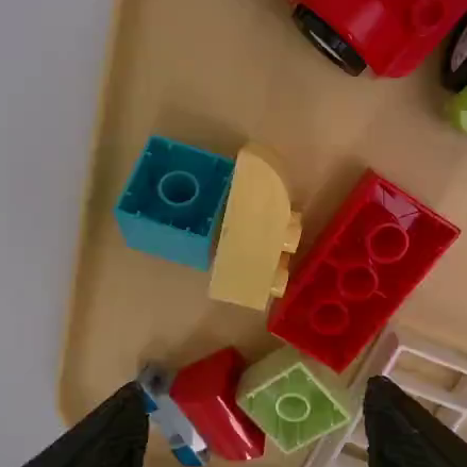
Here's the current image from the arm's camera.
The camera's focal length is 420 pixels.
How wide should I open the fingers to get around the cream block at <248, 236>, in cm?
About 2.4cm across.
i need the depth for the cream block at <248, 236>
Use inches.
5.1in from the camera.
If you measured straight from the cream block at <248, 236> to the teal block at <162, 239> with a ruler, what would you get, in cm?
About 3.0cm apart.
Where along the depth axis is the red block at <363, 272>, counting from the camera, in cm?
Somewhere near 14.2cm.
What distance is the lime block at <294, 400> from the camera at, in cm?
16.2cm from the camera.
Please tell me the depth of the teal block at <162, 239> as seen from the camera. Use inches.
5.5in.
